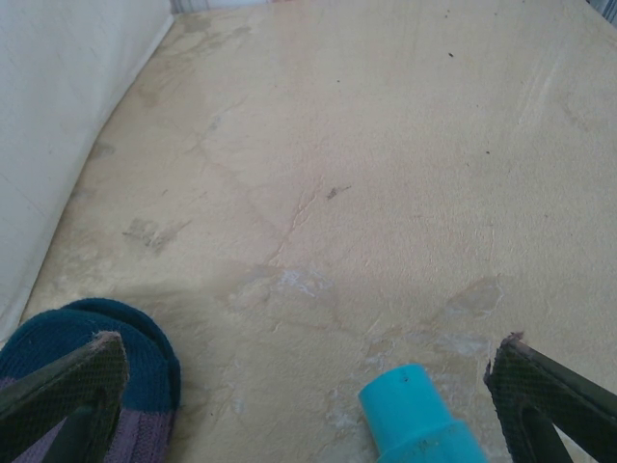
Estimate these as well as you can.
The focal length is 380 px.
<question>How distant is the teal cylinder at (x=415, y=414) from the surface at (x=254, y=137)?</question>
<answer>18.2 cm.</answer>
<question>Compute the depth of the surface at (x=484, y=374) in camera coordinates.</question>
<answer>14.3 cm.</answer>
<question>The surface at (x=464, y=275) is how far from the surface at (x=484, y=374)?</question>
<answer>4.4 cm.</answer>
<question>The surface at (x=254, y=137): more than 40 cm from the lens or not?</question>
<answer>No.</answer>
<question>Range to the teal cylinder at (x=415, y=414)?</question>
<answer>11.4 cm.</answer>
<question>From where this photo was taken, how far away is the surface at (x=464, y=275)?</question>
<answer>17.0 cm.</answer>
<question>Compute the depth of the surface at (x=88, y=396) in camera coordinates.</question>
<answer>8.1 cm.</answer>
